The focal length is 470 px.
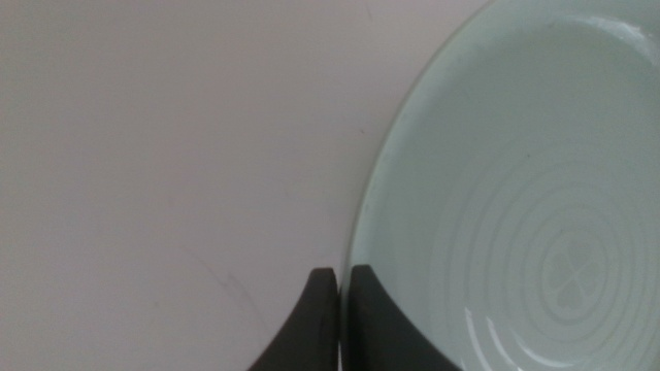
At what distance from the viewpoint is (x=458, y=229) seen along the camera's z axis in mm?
138

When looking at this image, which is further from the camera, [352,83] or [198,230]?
[352,83]

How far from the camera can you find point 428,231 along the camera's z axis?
0.444 ft

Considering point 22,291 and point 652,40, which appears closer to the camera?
point 652,40

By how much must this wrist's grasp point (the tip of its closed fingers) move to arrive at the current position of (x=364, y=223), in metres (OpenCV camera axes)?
(0.006, -0.020, 0.015)

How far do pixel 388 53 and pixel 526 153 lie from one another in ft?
0.509

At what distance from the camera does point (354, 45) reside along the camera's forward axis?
27.0cm

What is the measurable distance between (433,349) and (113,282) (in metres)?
0.184

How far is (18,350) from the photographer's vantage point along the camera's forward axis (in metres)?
0.203

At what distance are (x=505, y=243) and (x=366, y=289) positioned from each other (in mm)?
61

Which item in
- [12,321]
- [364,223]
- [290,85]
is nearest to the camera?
[364,223]

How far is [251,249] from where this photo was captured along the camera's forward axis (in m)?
0.240

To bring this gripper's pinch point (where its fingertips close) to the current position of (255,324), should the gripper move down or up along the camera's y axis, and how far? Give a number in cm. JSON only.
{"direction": "down", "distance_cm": 3.9}

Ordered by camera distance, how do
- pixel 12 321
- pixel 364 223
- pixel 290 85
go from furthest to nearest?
pixel 290 85
pixel 12 321
pixel 364 223

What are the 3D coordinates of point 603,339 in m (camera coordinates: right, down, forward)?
(0.091, 0.051, 0.155)

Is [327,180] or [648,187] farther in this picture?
[327,180]

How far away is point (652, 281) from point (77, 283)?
0.231 m

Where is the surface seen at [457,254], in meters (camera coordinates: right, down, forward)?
(0.038, 0.020, 0.138)

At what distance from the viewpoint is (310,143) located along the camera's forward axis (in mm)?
256

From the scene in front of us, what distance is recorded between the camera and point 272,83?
0.252 m

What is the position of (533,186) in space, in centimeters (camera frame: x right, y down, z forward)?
(6.2, 0.0, 14.2)

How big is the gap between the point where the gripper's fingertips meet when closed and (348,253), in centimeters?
12.9

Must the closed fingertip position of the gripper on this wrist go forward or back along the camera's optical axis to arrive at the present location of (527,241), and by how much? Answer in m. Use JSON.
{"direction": "forward", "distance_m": 0.024}

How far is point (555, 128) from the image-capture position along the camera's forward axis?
142 mm

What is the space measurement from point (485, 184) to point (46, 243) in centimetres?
19.0

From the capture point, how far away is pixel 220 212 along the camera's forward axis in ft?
0.776

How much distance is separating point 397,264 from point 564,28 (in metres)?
0.086
